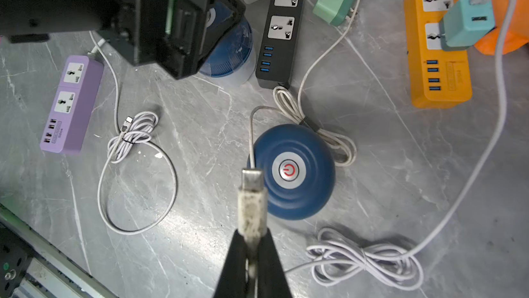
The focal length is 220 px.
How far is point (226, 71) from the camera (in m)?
0.274
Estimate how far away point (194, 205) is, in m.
0.316
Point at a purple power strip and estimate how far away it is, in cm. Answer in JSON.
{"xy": [63, 133], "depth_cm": 35.6}
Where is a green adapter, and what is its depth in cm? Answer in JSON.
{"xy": [335, 1], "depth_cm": 30.2}
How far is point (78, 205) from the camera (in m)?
0.356
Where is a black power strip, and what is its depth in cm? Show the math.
Location: (277, 52)
Edges: (264, 29), (297, 35)
Span in the image = sqrt((297 - 264)^2 + (35 - 29)^2) = 34 px
True span: about 4.9 cm
Depth = focal length * true span / span in the image = 220 * 4.9 / 34 = 31.7 cm
